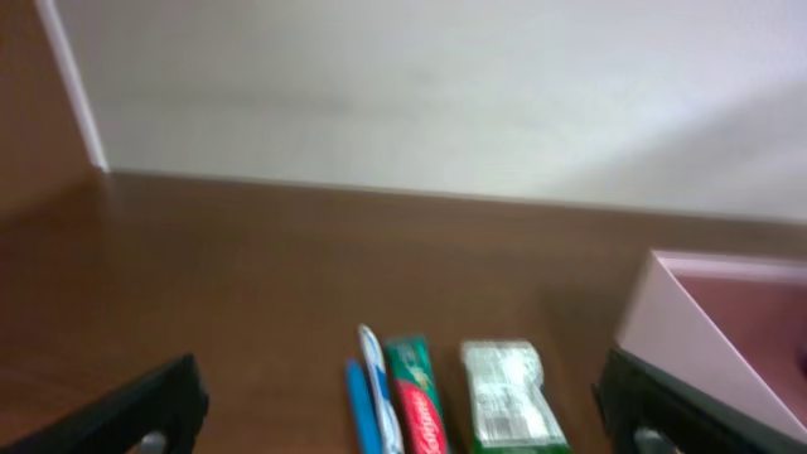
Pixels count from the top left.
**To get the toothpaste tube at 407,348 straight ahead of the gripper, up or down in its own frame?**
down

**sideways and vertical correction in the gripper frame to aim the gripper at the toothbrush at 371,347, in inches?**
left by 1.1 in; down by 6.3 in

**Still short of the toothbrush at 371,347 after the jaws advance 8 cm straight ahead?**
yes

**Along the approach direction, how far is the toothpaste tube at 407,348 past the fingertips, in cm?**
about 18.2 cm

